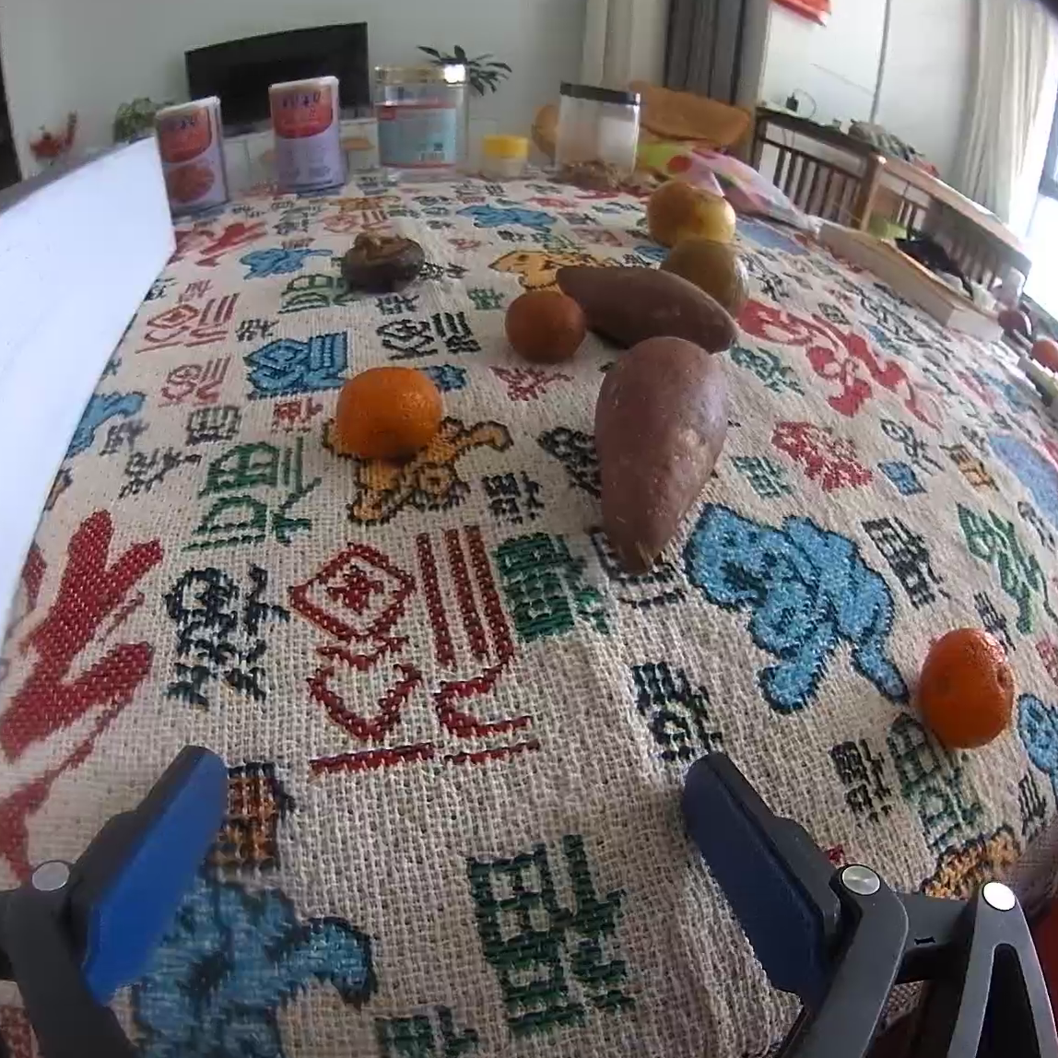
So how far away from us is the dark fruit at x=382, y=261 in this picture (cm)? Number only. 24.3
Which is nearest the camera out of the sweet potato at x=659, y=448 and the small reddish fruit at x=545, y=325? sweet potato
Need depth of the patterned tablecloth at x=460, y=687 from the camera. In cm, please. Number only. 12.7
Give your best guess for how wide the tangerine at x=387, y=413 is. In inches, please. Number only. 1.3
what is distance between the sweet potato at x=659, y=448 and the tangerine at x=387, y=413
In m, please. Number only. 0.078
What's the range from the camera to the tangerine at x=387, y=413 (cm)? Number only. 16.1
